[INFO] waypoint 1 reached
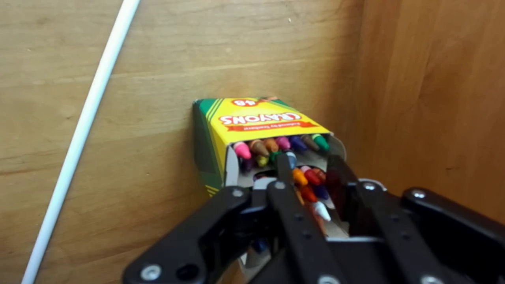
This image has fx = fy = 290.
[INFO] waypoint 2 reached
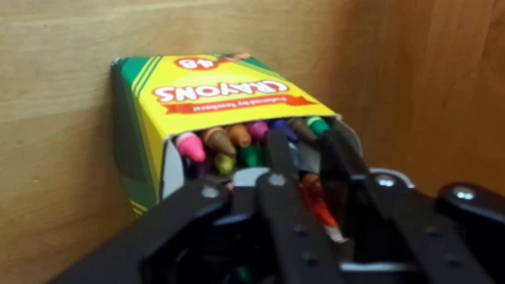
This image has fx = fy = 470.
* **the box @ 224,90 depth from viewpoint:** 200 mm
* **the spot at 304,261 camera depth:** 91 mm
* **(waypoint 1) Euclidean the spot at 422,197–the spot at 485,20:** 133 mm
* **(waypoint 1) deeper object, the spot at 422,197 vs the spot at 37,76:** The spot at 37,76
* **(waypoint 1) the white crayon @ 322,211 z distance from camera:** 177 mm
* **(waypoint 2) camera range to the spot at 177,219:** 109 mm
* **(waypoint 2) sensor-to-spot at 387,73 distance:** 289 mm
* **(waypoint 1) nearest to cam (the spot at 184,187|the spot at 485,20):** The spot at 485,20
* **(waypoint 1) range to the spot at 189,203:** 272 mm
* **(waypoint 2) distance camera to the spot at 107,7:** 210 mm
